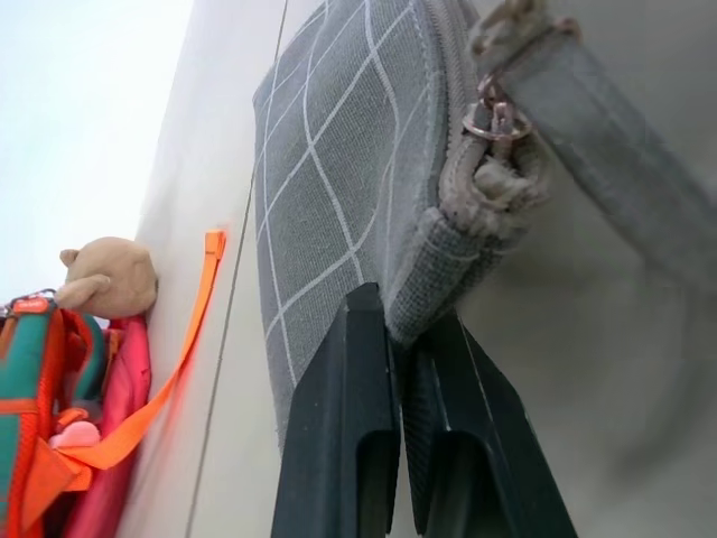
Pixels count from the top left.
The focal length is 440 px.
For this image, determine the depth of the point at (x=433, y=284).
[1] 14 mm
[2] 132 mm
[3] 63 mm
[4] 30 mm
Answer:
3
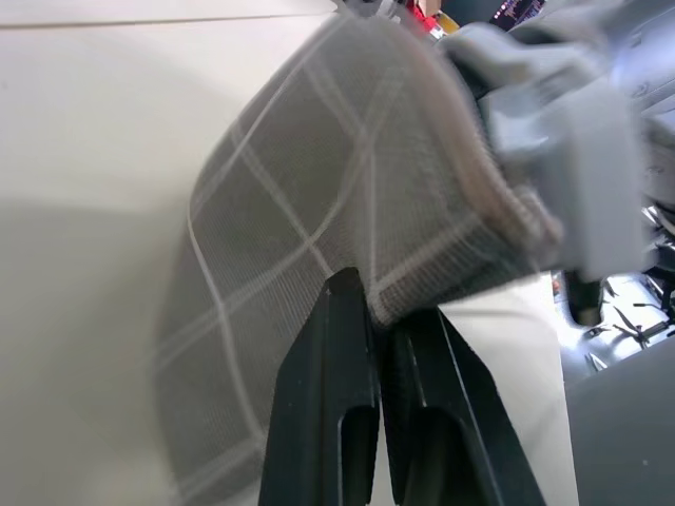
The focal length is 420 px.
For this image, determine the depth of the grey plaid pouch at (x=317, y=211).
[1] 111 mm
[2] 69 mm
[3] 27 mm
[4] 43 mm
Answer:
1
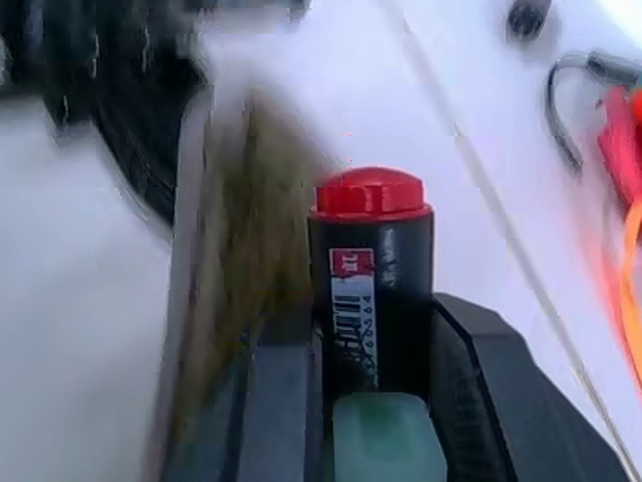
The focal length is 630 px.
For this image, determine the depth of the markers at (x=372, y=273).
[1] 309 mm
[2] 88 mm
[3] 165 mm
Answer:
2
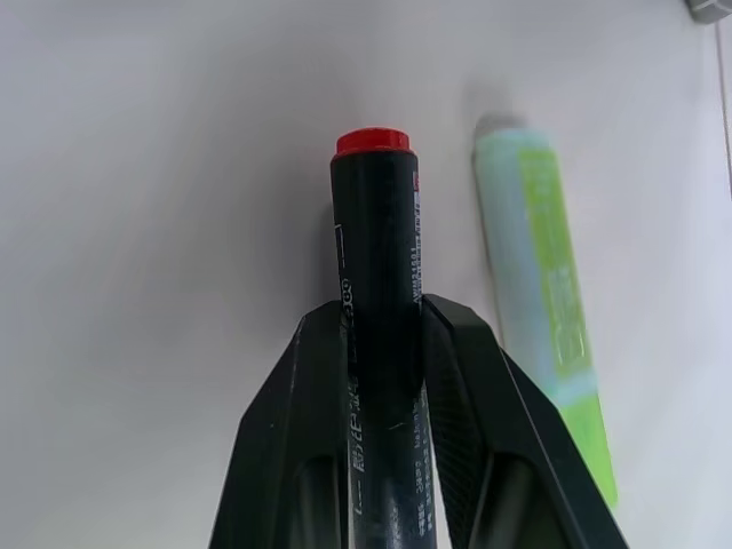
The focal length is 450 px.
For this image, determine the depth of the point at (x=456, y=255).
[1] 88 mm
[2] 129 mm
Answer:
2
